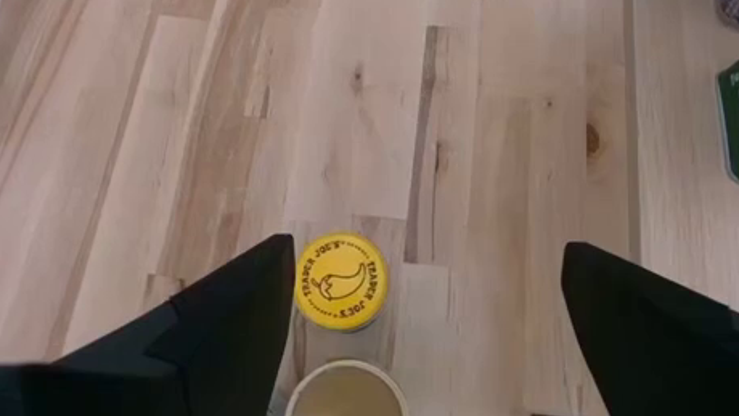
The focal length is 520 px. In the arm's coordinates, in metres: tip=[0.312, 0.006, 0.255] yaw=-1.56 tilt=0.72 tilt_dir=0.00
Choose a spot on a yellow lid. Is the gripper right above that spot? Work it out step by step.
Yellow lid: at (342, 270)
Spot straight below the gripper: (397, 334)
Gap right in the image ≈ -0.031 m
Gap up in the image ≈ 0.024 m
Image right, in the arm's axes = (cos(yaw), sin(yaw)) = (cos(-1.56), sin(-1.56)) = (0.011, -1.000)
Image up, in the arm's axes = (-sin(yaw), cos(yaw)) = (1.000, 0.011)
Move = gap right × image right + gap up × image up = -0.031 × (0.011, -1.000) + 0.024 × (1.000, 0.011) = (0.024, 0.031) m
Target = tip + move = (0.312, 0.006) + (0.024, 0.031) = (0.336, 0.037) m
Distance to move = √(0.024² + 0.031²) = 0.039 m
Lined up (within 0.02 m)? 0.039 ≥ 0.02, so no
